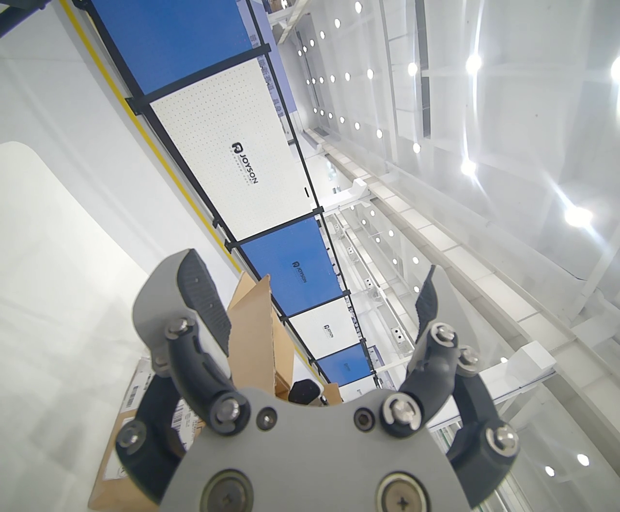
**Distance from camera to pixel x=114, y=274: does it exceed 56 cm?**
no

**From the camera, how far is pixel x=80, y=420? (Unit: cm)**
26.8

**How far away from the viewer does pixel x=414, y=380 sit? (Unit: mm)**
69

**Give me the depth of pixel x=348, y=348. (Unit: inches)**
171.7

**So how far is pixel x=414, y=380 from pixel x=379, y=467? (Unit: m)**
0.026

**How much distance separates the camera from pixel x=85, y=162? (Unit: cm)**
116.5

